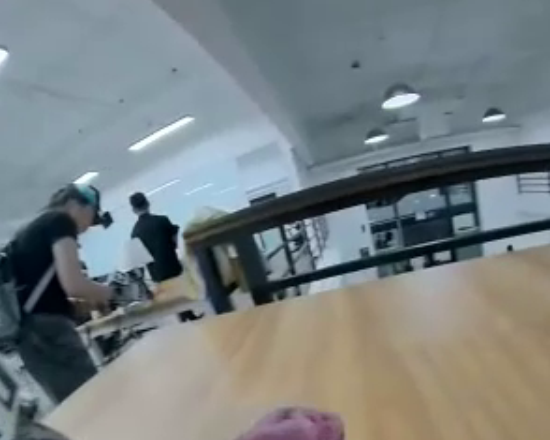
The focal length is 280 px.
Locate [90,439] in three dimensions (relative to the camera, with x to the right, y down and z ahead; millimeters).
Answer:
(-287, 296, 292)

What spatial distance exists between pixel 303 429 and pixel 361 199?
0.724m

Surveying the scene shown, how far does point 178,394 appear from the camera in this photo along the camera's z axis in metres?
0.367

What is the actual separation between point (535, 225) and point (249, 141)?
5227 mm

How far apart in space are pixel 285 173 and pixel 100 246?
4.126m

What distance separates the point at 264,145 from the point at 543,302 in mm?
5425

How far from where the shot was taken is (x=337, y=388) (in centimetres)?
27.9

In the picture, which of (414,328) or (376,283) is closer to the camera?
(414,328)

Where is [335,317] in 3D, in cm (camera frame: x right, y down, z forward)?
(11.4, 17.8, 49.5)

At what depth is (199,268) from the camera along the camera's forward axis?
0.903 meters

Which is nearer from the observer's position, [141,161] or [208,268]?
[208,268]

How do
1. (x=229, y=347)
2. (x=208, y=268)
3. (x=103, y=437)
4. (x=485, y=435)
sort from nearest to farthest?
(x=485, y=435)
(x=103, y=437)
(x=229, y=347)
(x=208, y=268)

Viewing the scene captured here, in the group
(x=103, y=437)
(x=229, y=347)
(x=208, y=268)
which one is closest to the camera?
(x=103, y=437)

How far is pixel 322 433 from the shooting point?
0.082 m

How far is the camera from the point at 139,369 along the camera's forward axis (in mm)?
513

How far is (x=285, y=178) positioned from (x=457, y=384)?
17.664 ft

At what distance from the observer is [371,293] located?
22.55 inches

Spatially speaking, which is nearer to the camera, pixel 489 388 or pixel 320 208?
pixel 489 388

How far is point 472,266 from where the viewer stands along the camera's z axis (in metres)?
0.553

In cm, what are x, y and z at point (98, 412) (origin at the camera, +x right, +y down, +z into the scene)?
(-32.0, 30.6, 36.8)

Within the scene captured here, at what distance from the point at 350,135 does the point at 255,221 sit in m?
6.170

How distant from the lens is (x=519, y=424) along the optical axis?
0.141 metres

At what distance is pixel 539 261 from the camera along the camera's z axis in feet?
1.541
